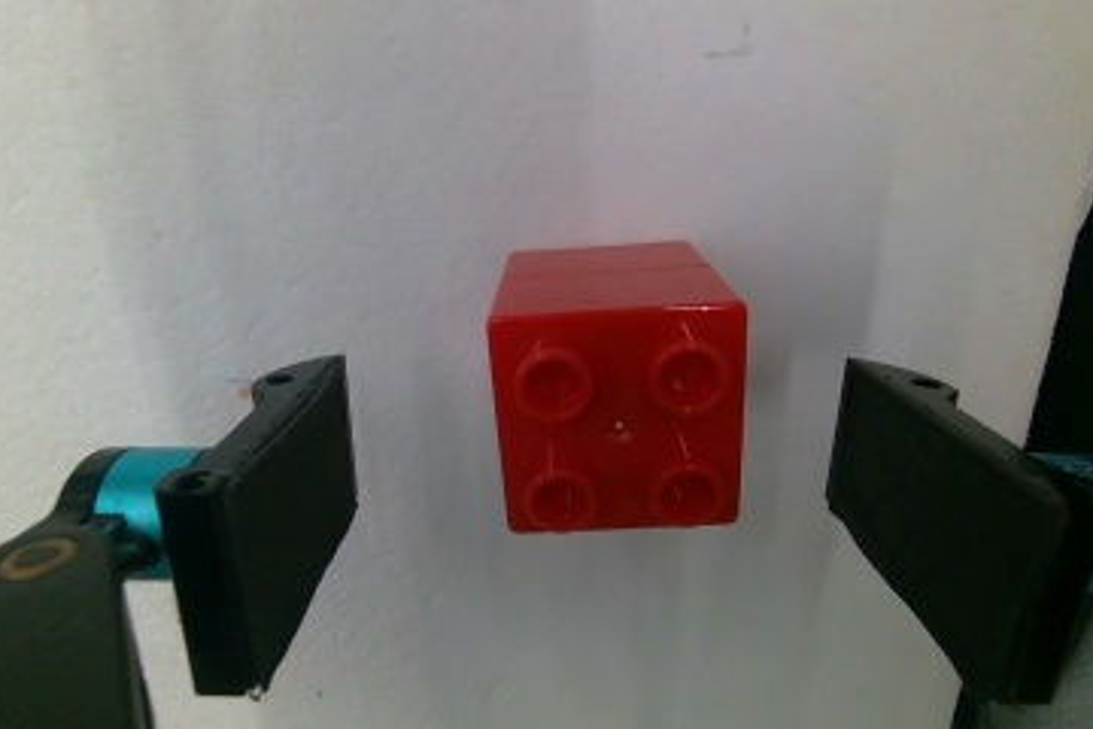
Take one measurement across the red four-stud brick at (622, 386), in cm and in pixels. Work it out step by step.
Physical size ≈ 2.9 cm
Edge pixels: (495, 391), (744, 382)
Apparent size = √((744 − 495)² + (391 − 382)²) = 249 px
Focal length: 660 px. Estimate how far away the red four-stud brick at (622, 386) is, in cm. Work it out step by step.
Depth = focal length × physical size ÷ apparent size = 660 × 2.9 ÷ 249 = 7.7 cm
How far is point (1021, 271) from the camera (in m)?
0.11
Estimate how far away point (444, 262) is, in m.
0.12
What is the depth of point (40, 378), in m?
0.13
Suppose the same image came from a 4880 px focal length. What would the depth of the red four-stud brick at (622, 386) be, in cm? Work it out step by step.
Depth = focal length × physical size ÷ apparent size = 4880 × 2.9 ÷ 249 = 56.8 cm
